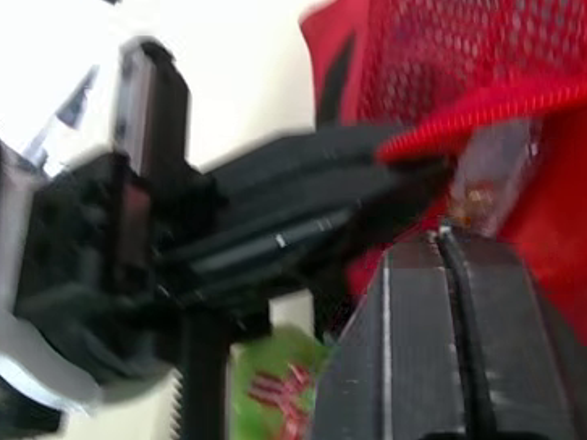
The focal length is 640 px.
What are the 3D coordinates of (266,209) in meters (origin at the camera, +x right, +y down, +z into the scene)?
(-0.006, -0.002, 0.135)

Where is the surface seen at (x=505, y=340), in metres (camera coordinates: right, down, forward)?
(0.022, 0.012, 0.062)

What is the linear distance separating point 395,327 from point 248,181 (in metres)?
0.082

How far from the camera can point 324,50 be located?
207mm

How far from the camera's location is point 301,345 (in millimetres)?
178

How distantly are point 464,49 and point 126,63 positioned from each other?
89 millimetres

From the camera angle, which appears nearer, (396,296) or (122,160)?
(396,296)

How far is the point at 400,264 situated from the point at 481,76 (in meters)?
0.079

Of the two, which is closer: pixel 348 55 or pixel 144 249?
pixel 144 249

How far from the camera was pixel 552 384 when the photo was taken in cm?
5.8

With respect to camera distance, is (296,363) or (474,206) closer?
(474,206)

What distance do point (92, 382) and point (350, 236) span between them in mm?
81

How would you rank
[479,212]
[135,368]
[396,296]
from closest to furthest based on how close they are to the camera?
[396,296] → [479,212] → [135,368]

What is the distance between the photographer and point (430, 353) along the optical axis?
0.062 metres

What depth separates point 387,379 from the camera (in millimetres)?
60

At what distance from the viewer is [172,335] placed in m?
0.158

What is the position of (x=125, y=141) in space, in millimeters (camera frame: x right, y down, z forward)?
(-41, -19, 160)

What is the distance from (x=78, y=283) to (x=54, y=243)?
15mm

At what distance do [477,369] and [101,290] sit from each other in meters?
0.097

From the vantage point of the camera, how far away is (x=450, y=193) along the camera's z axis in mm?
128

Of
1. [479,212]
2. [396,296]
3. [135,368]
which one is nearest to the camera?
[396,296]

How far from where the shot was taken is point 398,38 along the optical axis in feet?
0.542

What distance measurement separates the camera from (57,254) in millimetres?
146
